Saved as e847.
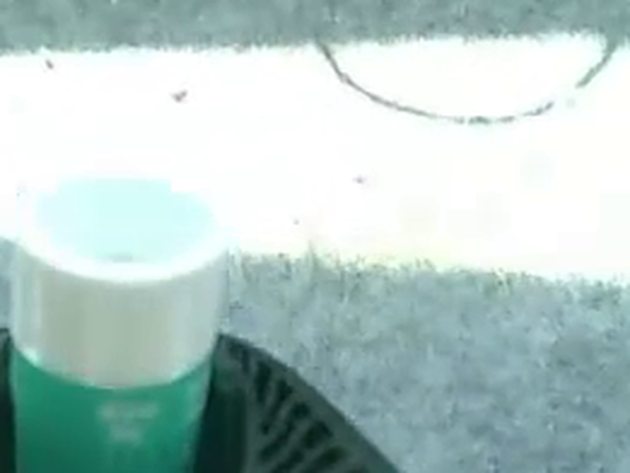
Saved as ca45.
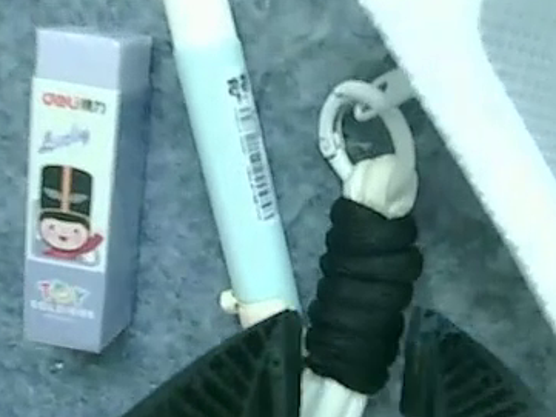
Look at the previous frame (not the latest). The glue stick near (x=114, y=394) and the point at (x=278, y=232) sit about 0.179 m from each other.
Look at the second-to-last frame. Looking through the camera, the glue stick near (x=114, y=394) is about 0.109 m away.
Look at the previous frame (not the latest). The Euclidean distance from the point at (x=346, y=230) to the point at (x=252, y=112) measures 0.044 m.
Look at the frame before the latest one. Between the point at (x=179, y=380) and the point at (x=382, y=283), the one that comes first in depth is the point at (x=179, y=380).
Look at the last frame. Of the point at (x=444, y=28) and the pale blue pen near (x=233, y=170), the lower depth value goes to the point at (x=444, y=28).
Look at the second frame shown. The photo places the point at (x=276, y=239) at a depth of 0.130 m.
